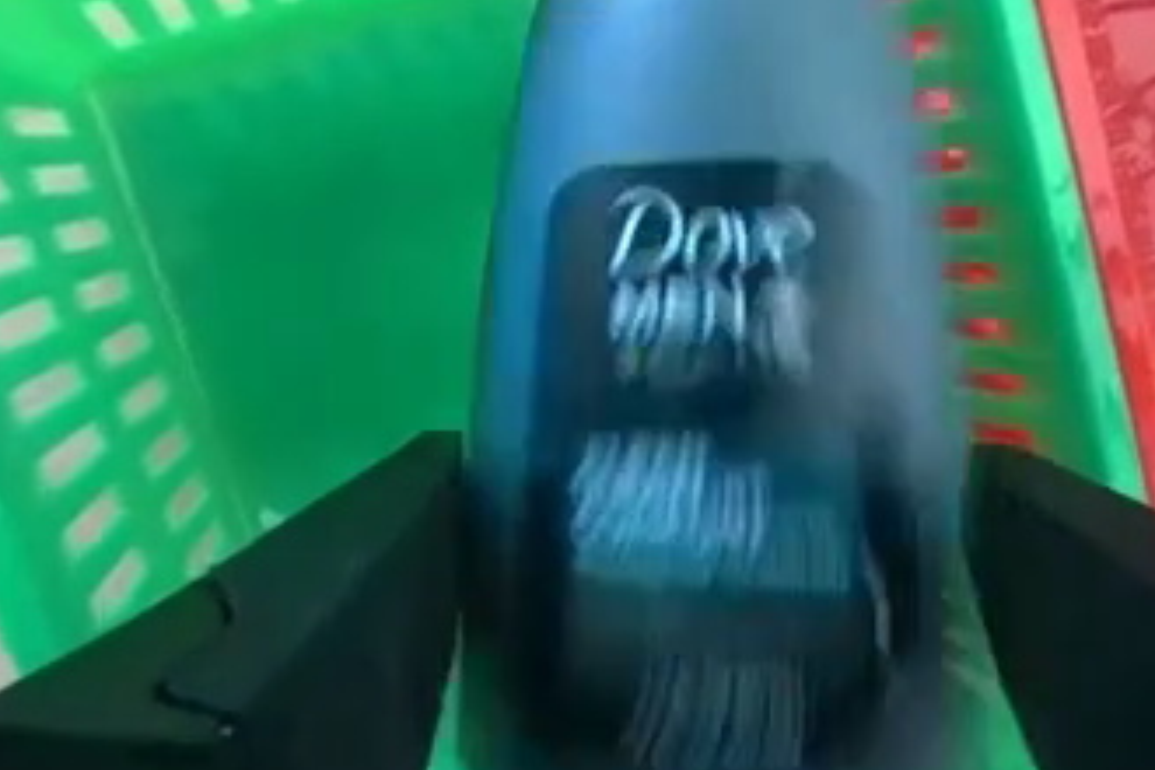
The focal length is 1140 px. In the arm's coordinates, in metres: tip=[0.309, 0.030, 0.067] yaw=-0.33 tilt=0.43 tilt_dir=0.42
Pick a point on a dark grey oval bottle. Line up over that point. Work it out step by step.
Dark grey oval bottle: pixel (708, 348)
Where the gripper would land: (720, 484)
Gap right in the picture ≈ -0.009 m
Gap up in the picture ≈ 0.016 m
Picture right, in the arm's axes = (cos(yaw), sin(yaw)) = (cos(-0.33), sin(-0.33)) = (0.946, -0.324)
Picture up, in the arm's axes = (-sin(yaw), cos(yaw)) = (0.324, 0.946)
Move = gap right · picture right + gap up · picture up = -0.009 · (0.946, -0.324) + 0.016 · (0.324, 0.946) = (-0.003, 0.018) m
New position = tip + move = (0.309, 0.030) + (-0.003, 0.018) = (0.306, 0.048) m
Length of the move = √((-0.003)² + 0.018²) = 0.018 m
Lined up before moving (within 0.02 m)? 0.018 < 0.02, so yes
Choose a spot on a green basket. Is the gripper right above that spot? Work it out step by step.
Green basket: pixel (117, 103)
Where the gripper would land: (720, 484)
Gap right in the picture ≈ -0.058 m
Gap up in the picture ≈ 0.042 m
Picture right, in the arm's axes = (cos(yaw), sin(yaw)) = (cos(-0.33), sin(-0.33)) = (0.946, -0.324)
Picture up, in the arm's axes = (-sin(yaw), cos(yaw)) = (0.324, 0.946)
Move = gap right · picture right + gap up · picture up = -0.058 · (0.946, -0.324) + 0.042 · (0.324, 0.946) = (-0.041, 0.059) m
New position = tip + move = (0.309, 0.030) + (-0.041, 0.059) = (0.268, 0.089) m
Length of the move = √((-0.041)² + 0.059²) = 0.072 m
Lined up (within 0.02 m)? 0.072 ≥ 0.02, so no
